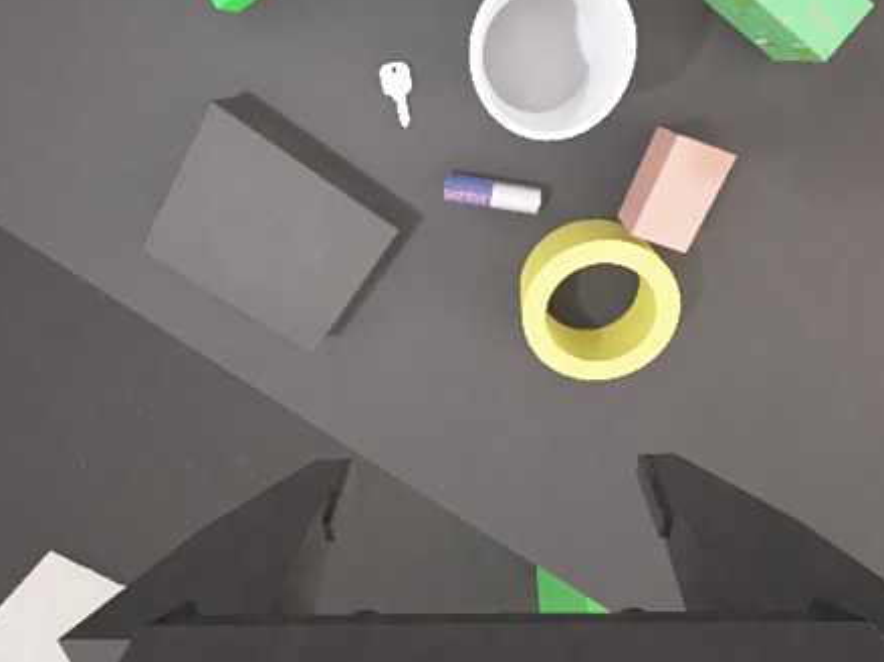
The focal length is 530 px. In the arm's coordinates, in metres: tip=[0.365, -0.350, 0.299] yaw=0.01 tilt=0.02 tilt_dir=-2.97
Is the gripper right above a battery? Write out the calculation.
Battery: at (491, 194)
Going straight down, the gripper lands at: (495, 198)
Error right in the image: about -0.002 m
Error up in the image: about 0.003 m
Image right, in the arm's axes = (cos(yaw), sin(yaw)) = (cos(0.01), sin(0.01)) = (1.000, 0.010)
Image up, in the arm's axes = (-sin(yaw), cos(yaw)) = (-0.010, 1.000)
Move = error right * image right + error up * image up = -0.002 * (1.000, 0.010) + 0.003 * (-0.010, 1.000) = (-0.002, 0.003) m
Goal = tip + move = (0.365, -0.350) + (-0.002, 0.003) = (0.363, -0.347) m
Length of the move = sqrt((-0.002)^2 + 0.003^2) = 0.004 m
Lined up (within 0.02 m)? 0.004 < 0.02, so yes
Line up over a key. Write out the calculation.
Key: at (398, 85)
Going straight down, the gripper lands at: (495, 198)
Error right in the image: about -0.061 m
Error up in the image: about 0.073 m
Image right, in the arm's axes = (cos(yaw), sin(yaw)) = (cos(0.01), sin(0.01)) = (1.000, 0.010)
Image up, in the arm's axes = (-sin(yaw), cos(yaw)) = (-0.010, 1.000)
Move = error right * image right + error up * image up = -0.061 * (1.000, 0.010) + 0.073 * (-0.010, 1.000) = (-0.062, 0.072) m
Goal = tip + move = (0.365, -0.350) + (-0.062, 0.072) = (0.303, -0.278) m
Length of the move = sqrt((-0.062)^2 + 0.072^2) = 0.095 m
Already lined up (within 0.02 m)? 0.095 >= 0.02, so no
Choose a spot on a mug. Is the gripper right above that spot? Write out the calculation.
Mug: at (558, 41)
Going straight down, the gripper lands at: (495, 198)
Error right in the image: about 0.041 m
Error up in the image: about 0.095 m
Image right, in the arm's axes = (cos(yaw), sin(yaw)) = (cos(0.01), sin(0.01)) = (1.000, 0.010)
Image up, in the arm's axes = (-sin(yaw), cos(yaw)) = (-0.010, 1.000)
Move = error right * image right + error up * image up = 0.041 * (1.000, 0.010) + 0.095 * (-0.010, 1.000) = (0.040, 0.095) m
Goal = tip + move = (0.365, -0.350) + (0.040, 0.095) = (0.405, -0.255) m
Length of the move = sqrt(0.040^2 + 0.095^2) = 0.103 m
Lined up (within 0.02 m)? 0.103 >= 0.02, so no
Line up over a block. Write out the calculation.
Block: at (673, 188)
Going straight down, the gripper lands at: (495, 198)
Error right in the image: about 0.110 m
Error up in the image: about 0.010 m
Image right, in the arm's axes = (cos(yaw), sin(yaw)) = (cos(0.01), sin(0.01)) = (1.000, 0.010)
Image up, in the arm's axes = (-sin(yaw), cos(yaw)) = (-0.010, 1.000)
Move = error right * image right + error up * image up = 0.110 * (1.000, 0.010) + 0.010 * (-0.010, 1.000) = (0.110, 0.011) m
Goal = tip + move = (0.365, -0.350) + (0.110, 0.011) = (0.475, -0.339) m
Length of the move = sqrt(0.110^2 + 0.011^2) = 0.111 m
Already lined up (within 0.02 m)? 0.111 >= 0.02, so no
